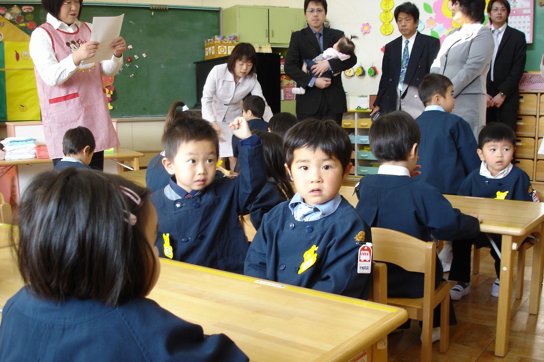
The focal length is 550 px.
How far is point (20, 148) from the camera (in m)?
4.562
